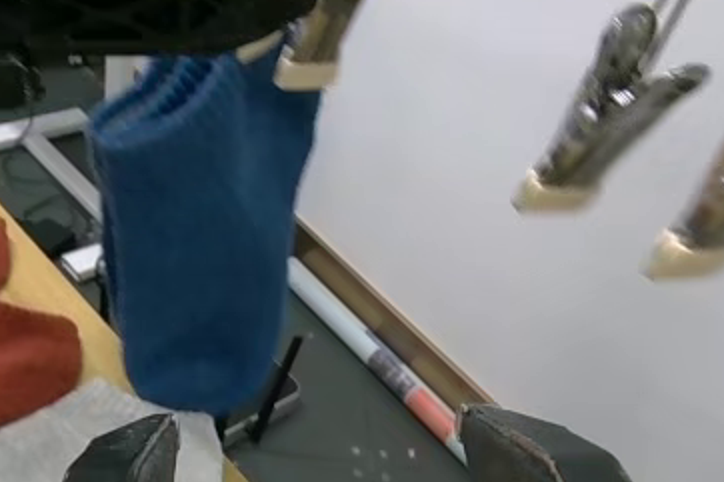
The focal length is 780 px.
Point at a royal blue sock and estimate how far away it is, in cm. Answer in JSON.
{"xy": [185, 139], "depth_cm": 31.4}
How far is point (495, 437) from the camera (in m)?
0.092
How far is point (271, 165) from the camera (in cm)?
36.1
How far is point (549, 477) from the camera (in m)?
0.076
